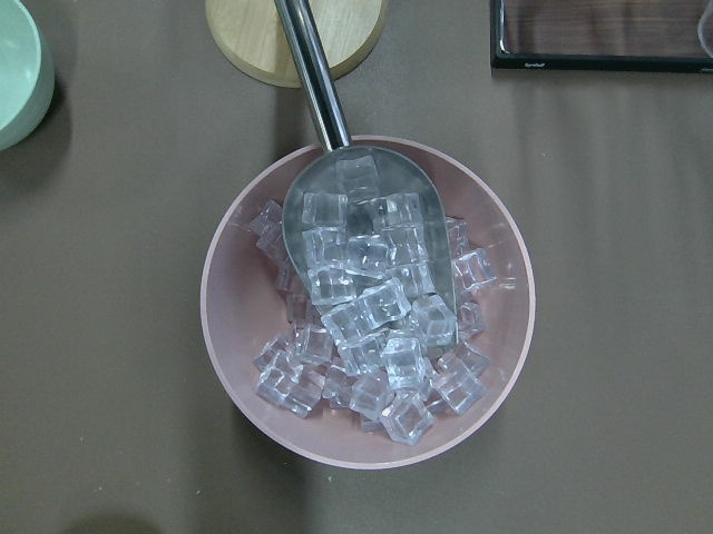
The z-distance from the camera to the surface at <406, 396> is 13 inches.
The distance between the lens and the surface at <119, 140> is 16 inches.
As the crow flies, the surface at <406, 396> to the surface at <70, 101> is 14 inches.
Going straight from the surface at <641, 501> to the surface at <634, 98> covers 13 inches.
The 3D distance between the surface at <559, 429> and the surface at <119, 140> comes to 16 inches.
